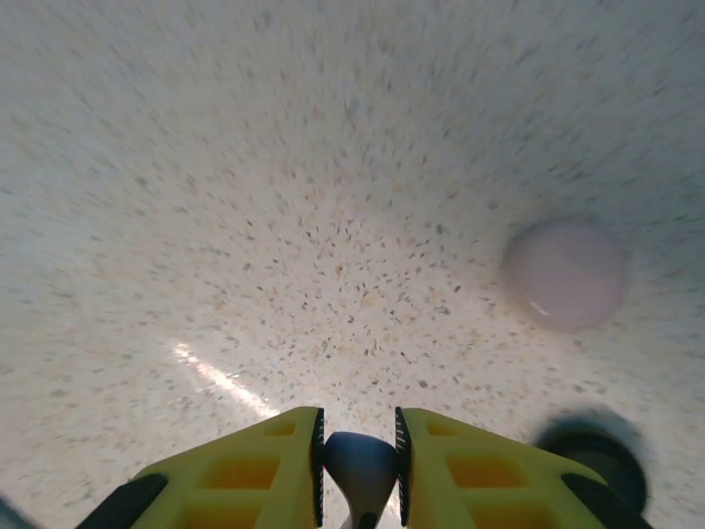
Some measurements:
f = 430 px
Would you mind estimating how wide the pale pink round disc at [567, 276] is? A rough figure will do.
=> 5 centimetres
Determine whether the pale pink round disc at [567, 276] or the dark earbud at [360, 463] is closer to the camera.
=> the dark earbud
What's the straight distance from the pale pink round disc at [567, 276] over to the dark earbud at [360, 463]? A rough figure will do.
=> 13 centimetres
